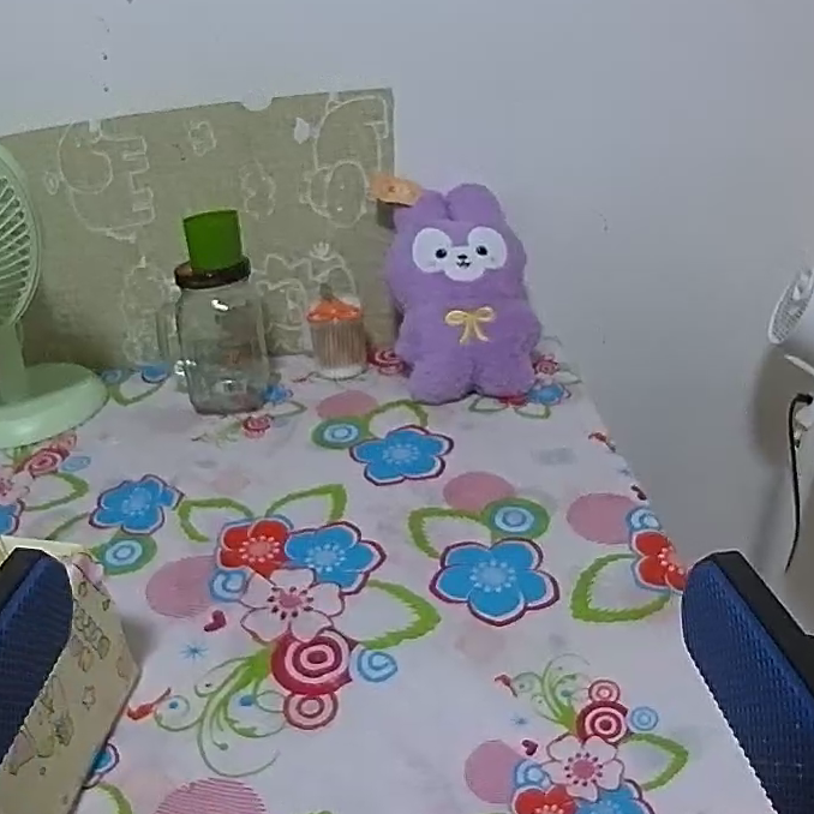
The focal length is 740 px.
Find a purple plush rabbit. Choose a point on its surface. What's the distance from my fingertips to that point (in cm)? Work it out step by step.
Where the fingertips would meet: pixel (380, 550), depth: about 12.9 cm
Purple plush rabbit: pixel (456, 263), depth: about 68.6 cm
Forward = object depth - fingertip depth = 68.6 - 12.9 = 55.7 cm
Right of the fingertips: about 7.6 cm
Down from the fingertips: about -11.4 cm
Straight-line distance = sqrt(forward^2 + right^2 + down^2) = sqrt(55.7^2 + 7.6^2 + (-11.4)^2) = 57.4 cm
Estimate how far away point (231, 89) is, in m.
0.718
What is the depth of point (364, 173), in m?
0.755
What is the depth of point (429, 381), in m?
0.675
